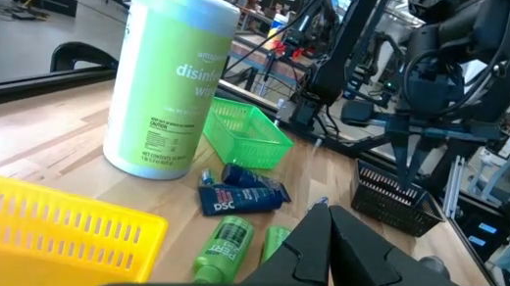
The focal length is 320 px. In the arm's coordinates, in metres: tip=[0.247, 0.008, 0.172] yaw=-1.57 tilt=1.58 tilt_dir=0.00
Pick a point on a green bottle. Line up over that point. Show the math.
Green bottle: pixel (223, 254)
Where the gripper would land: below the picture
Error right in the picture: about -0.025 m
Error up in the picture: about 0.154 m
Picture right, in the arm's axes = (cos(yaw), sin(yaw)) = (cos(-1.57), sin(-1.57)) = (0.001, -1.000)
Picture up, in the arm's axes = (-sin(yaw), cos(yaw)) = (1.000, 0.001)
Move = error right * picture right + error up * picture up = -0.025 * (0.001, -1.000) + 0.154 * (1.000, 0.001) = (0.154, 0.025) m
Target = tip + move = (0.247, 0.008) + (0.154, 0.025) = (0.401, 0.033) m
Distance to move = sqrt(0.154^2 + 0.025^2) = 0.156 m
Lined up before the move (within 0.02 m)? 0.156 >= 0.02, so no
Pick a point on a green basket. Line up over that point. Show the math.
Green basket: pixel (251, 145)
Where the gripper would land: below the picture
Error right in the picture: about -0.045 m
Error up in the picture: about 0.373 m
Picture right, in the arm's axes = (cos(yaw), sin(yaw)) = (cos(-1.57), sin(-1.57)) = (0.001, -1.000)
Picture up, in the arm's axes = (-sin(yaw), cos(yaw)) = (1.000, 0.001)
Move = error right * picture right + error up * picture up = -0.045 * (0.001, -1.000) + 0.373 * (1.000, 0.001) = (0.373, 0.045) m
Target = tip + move = (0.247, 0.008) + (0.373, 0.045) = (0.620, 0.053) m
Distance to move = sqrt(0.373^2 + 0.045^2) = 0.376 m
Lined up before the move (within 0.02 m)? 0.376 >= 0.02, so no
